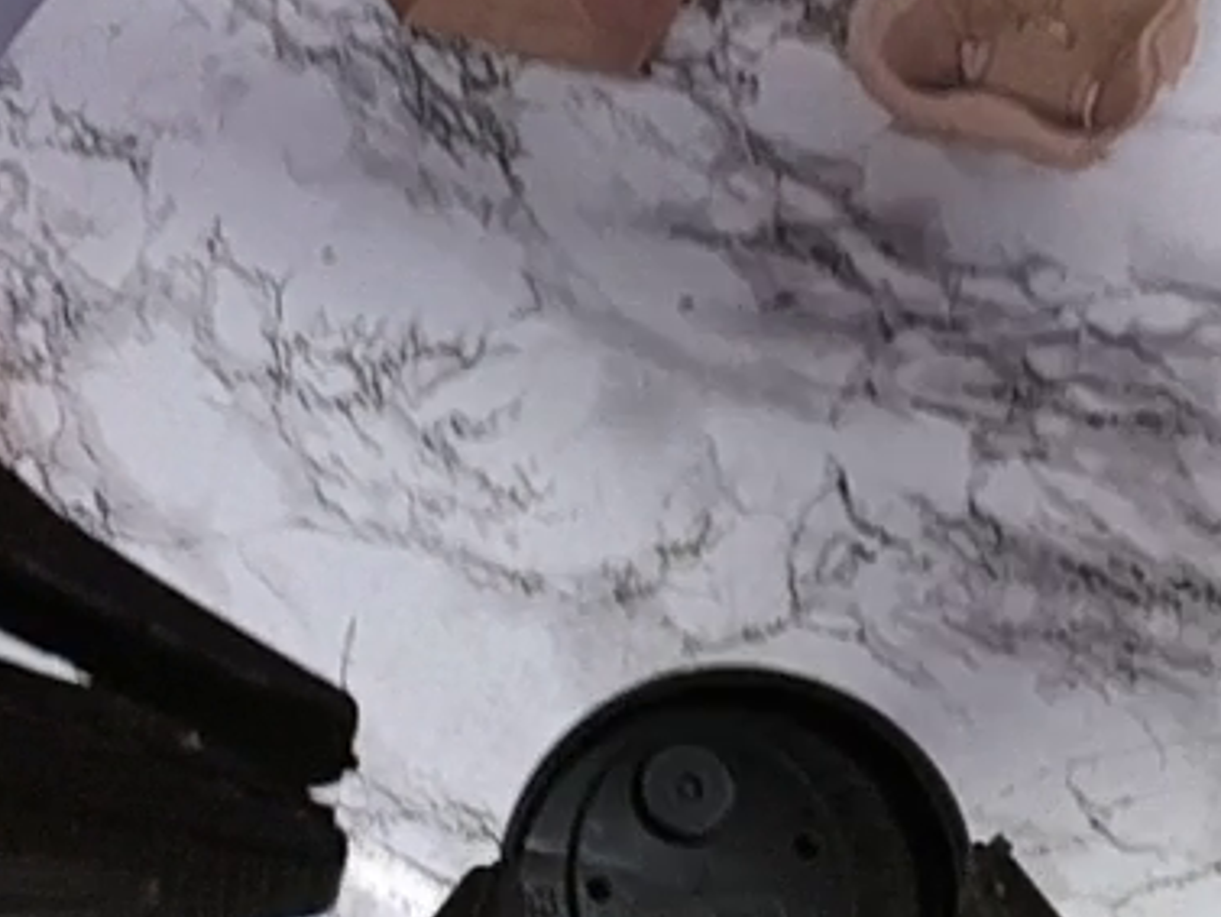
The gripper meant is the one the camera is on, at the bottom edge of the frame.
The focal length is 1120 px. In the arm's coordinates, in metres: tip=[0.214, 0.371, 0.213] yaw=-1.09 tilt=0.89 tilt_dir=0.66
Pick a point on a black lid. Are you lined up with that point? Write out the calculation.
Black lid: pixel (736, 850)
Going straight down, the gripper lands at: (853, 867)
Error right in the picture: about -0.020 m
Error up in the picture: about 0.003 m
Picture right, in the arm's axes = (cos(yaw), sin(yaw)) = (cos(-1.09), sin(-1.09)) = (0.462, -0.887)
Picture up, in the arm's axes = (-sin(yaw), cos(yaw)) = (0.887, 0.462)
Move = error right * picture right + error up * picture up = -0.020 * (0.462, -0.887) + 0.003 * (0.887, 0.462) = (-0.007, 0.019) m
New position = tip + move = (0.214, 0.371) + (-0.007, 0.019) = (0.207, 0.390) m
Length of the move = sqrt((-0.007)^2 + 0.019^2) = 0.02025 m
Lined up (within 0.02 m)? 0.02025 >= 0.02, so no
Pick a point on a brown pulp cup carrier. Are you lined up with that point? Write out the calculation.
Brown pulp cup carrier: pixel (1025, 24)
Going straight down, the gripper lands at: (853, 867)
Error right in the picture: about 0.060 m
Error up in the picture: about 0.260 m
Picture right, in the arm's axes = (cos(yaw), sin(yaw)) = (cos(-1.09), sin(-1.09)) = (0.462, -0.887)
Picture up, in the arm's axes = (-sin(yaw), cos(yaw)) = (0.887, 0.462)
Move = error right * picture right + error up * picture up = 0.060 * (0.462, -0.887) + 0.260 * (0.887, 0.462) = (0.258, 0.067) m
New position = tip + move = (0.214, 0.371) + (0.258, 0.067) = (0.472, 0.438) m
Length of the move = sqrt(0.258^2 + 0.067^2) = 0.267 m
Lined up (within 0.02 m)? 0.267 >= 0.02, so no
